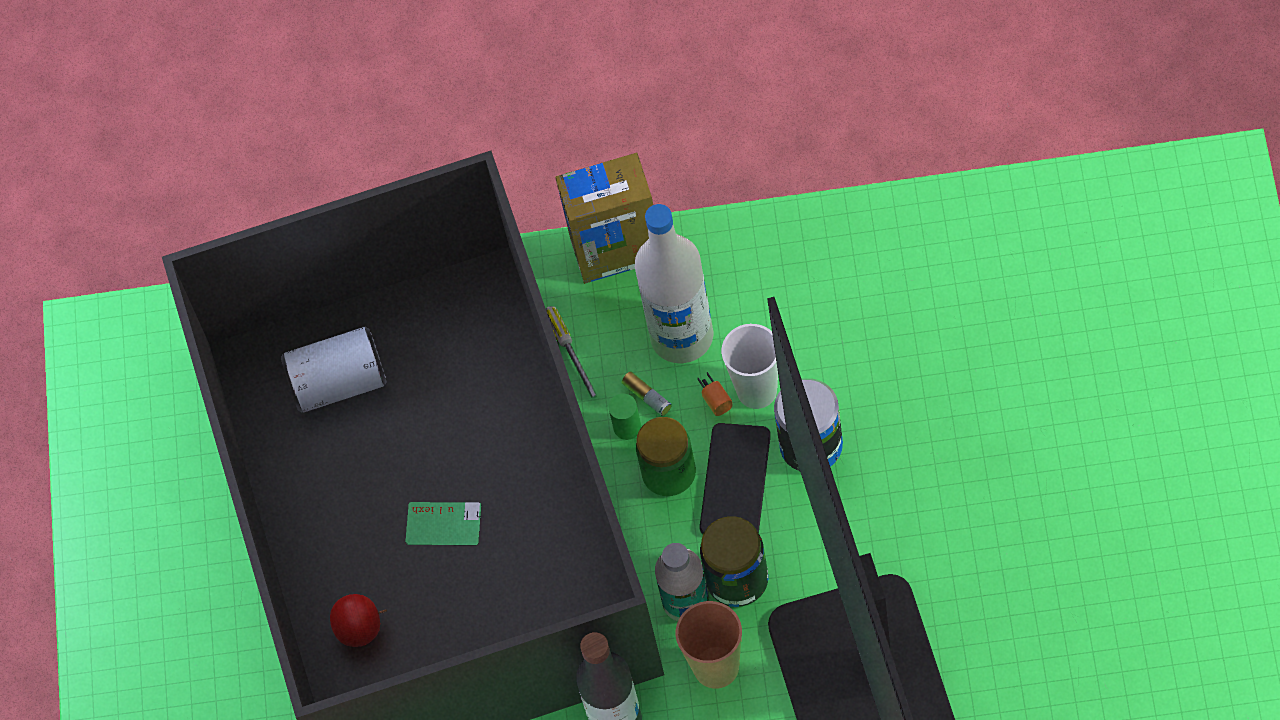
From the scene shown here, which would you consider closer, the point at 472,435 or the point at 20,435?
the point at 472,435

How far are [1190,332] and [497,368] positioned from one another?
0.819 metres

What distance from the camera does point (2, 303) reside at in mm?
5345

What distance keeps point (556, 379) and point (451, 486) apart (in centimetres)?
17.9

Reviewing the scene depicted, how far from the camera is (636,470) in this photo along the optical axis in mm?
4406

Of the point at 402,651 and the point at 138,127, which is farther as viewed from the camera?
the point at 138,127

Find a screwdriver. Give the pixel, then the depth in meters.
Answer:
(566, 343), 4.473 meters

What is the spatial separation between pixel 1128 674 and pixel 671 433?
0.586 metres

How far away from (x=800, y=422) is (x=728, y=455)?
15.73 inches

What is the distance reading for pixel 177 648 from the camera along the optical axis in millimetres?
4363

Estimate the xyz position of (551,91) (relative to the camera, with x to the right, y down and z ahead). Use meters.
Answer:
(-0.127, -0.386, 5.411)

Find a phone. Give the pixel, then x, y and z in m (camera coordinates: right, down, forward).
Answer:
(735, 473), at (0.111, 0.132, 4.383)

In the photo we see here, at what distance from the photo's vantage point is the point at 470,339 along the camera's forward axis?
449.8 centimetres

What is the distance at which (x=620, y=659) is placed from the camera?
413.9cm

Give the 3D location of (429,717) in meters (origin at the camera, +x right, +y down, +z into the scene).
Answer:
(-0.234, 0.398, 4.186)

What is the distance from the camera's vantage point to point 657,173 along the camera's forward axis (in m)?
5.335

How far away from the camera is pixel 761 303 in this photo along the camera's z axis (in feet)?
14.716

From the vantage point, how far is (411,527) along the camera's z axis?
14.427 ft

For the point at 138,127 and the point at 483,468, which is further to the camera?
the point at 138,127
